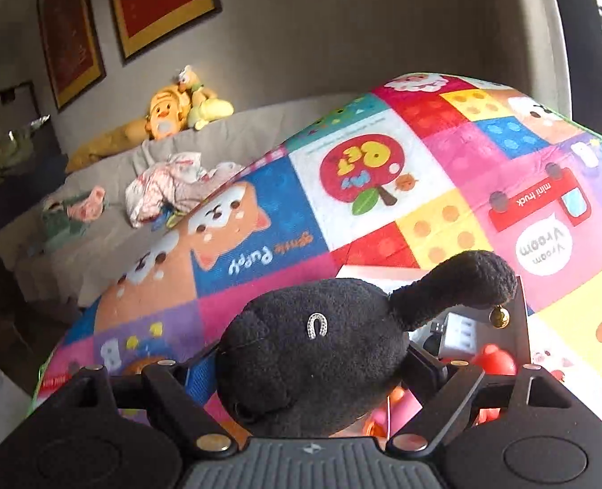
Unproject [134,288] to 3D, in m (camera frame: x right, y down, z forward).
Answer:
(-0.259, 0.065, 0.467)

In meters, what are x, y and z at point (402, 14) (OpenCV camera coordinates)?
(0.355, -0.843, 0.957)

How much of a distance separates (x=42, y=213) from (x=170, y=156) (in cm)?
96.8

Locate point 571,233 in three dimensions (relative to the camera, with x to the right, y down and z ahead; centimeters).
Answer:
(35.4, -2.1, 33.1)

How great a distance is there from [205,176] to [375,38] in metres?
0.795

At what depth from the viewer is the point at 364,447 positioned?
0.179 feet

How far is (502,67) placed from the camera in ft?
1.929

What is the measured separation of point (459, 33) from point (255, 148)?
0.869m

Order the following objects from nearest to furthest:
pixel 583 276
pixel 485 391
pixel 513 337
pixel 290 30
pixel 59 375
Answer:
pixel 485 391 < pixel 513 337 < pixel 583 276 < pixel 59 375 < pixel 290 30

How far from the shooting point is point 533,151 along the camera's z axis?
0.385m

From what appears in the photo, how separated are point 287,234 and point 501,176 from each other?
31.0cm

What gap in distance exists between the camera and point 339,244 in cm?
44.1

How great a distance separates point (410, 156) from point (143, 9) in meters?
1.679

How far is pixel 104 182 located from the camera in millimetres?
1610

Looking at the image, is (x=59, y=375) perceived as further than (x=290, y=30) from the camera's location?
No

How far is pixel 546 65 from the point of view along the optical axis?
0.455 meters

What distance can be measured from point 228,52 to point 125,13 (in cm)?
76.6

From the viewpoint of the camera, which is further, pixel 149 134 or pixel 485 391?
pixel 149 134

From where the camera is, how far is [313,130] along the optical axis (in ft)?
1.819

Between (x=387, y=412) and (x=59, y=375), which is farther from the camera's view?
(x=59, y=375)

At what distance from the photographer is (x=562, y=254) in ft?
1.081

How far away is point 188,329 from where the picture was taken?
16.42 inches

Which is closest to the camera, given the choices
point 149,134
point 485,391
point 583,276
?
point 485,391
